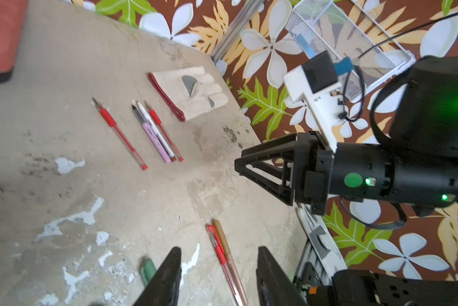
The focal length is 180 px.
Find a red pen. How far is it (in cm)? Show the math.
Position in the image: (105, 114)
Endpoints: (93, 97), (145, 169)
Size in the image = √((145 − 93)² + (169 − 97)²) = 89 px
Actual size ≈ 13.9 cm
Depth = focal length × actual size / size in the image = 180 × 13.9 / 89 = 28.1 cm
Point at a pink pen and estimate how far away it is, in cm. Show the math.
Position in the image: (147, 128)
Endpoints: (132, 105), (169, 162)
Size in the image = √((169 − 132)² + (162 − 105)²) = 68 px
Actual size ≈ 12.2 cm
Depth = focal length × actual size / size in the image = 180 × 12.2 / 68 = 32.3 cm
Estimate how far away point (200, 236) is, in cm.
30.8
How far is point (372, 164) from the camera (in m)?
0.173
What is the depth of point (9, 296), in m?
0.157
